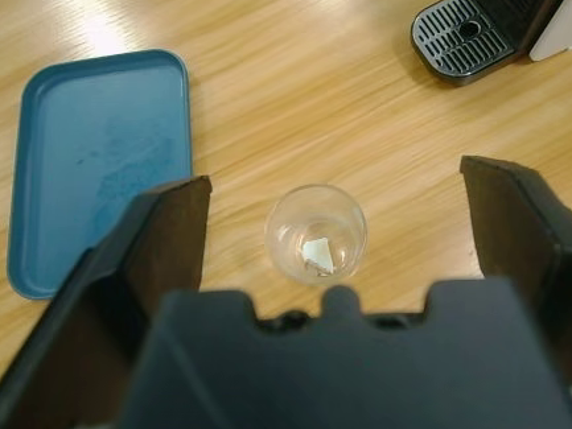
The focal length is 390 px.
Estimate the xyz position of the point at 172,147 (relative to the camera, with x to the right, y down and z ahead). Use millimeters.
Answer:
(-110, -66, 401)

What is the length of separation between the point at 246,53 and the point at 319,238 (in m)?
0.21

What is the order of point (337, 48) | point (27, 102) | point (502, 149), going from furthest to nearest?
1. point (27, 102)
2. point (337, 48)
3. point (502, 149)

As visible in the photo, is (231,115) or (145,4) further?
(145,4)

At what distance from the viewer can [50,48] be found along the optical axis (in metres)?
0.46

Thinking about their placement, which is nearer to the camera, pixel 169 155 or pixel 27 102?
pixel 169 155

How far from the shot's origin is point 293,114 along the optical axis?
0.39 m

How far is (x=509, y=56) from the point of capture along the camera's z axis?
34.0 centimetres

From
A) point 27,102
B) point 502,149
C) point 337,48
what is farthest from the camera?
point 27,102

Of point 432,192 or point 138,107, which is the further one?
point 138,107

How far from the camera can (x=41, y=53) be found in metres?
0.46

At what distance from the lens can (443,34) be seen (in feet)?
1.17

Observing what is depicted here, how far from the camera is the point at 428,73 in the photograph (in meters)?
0.37

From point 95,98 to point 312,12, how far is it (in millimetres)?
243

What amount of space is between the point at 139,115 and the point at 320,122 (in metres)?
0.18

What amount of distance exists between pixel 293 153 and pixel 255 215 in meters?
0.07

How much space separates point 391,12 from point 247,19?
154 millimetres

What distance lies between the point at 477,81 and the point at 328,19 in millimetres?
168

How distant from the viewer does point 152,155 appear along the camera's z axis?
1.321ft

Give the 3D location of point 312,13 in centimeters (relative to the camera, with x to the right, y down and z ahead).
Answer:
(2.8, -21.4, 41.3)

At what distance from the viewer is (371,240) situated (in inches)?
13.63

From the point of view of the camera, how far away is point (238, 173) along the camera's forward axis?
384 millimetres

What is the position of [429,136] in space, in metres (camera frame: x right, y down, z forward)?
(0.137, -0.074, 0.358)
